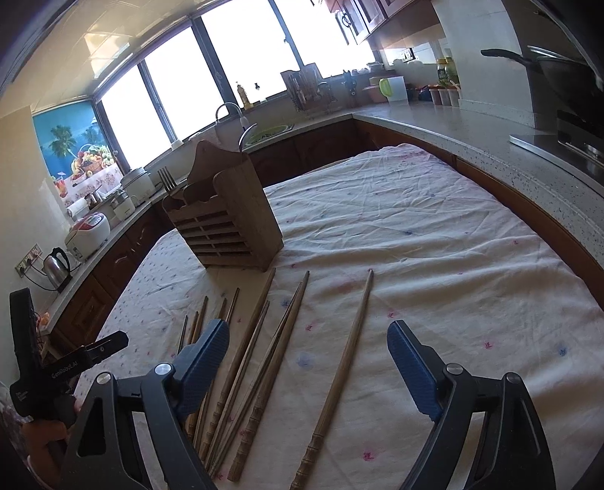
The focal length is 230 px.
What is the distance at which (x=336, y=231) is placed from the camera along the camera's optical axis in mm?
313

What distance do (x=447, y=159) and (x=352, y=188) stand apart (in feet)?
0.727

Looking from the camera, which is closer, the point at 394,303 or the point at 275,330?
the point at 394,303

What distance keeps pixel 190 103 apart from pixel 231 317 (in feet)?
7.085

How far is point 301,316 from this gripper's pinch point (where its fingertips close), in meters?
0.095

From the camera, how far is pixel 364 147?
3.612 ft

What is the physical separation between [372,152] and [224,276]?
44.2 cm

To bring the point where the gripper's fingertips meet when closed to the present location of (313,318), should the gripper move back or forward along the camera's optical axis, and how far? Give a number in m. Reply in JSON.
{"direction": "forward", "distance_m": 0.086}

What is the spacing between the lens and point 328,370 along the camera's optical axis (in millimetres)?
168

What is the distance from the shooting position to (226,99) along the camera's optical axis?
5.045 ft

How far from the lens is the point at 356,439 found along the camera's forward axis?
4.63 inches

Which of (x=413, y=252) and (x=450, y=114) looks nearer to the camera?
(x=413, y=252)

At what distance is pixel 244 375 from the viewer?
18.8 centimetres

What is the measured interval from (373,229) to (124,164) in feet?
8.578

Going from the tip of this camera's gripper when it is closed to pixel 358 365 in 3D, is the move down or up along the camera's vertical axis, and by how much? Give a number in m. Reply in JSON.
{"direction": "down", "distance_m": 0.045}

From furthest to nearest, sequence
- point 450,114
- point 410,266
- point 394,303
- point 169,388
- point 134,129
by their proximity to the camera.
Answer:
1. point 134,129
2. point 450,114
3. point 410,266
4. point 394,303
5. point 169,388

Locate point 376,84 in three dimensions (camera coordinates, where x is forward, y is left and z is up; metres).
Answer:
(1.210, -0.476, 1.191)

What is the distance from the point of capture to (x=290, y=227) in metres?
0.364

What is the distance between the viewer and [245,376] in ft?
0.612

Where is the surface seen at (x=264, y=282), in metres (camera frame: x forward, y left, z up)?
(0.284, 0.053, -0.029)

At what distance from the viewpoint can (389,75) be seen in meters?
1.288

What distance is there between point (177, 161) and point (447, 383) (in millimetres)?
2202

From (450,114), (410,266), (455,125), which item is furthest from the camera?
(450,114)

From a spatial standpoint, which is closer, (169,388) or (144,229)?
(169,388)

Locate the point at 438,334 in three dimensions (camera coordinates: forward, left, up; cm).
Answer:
(15.5, -10.3, -5.9)

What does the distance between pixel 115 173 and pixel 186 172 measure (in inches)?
34.64

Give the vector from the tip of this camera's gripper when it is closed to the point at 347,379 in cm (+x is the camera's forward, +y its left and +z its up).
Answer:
(2.7, -2.9, -5.4)
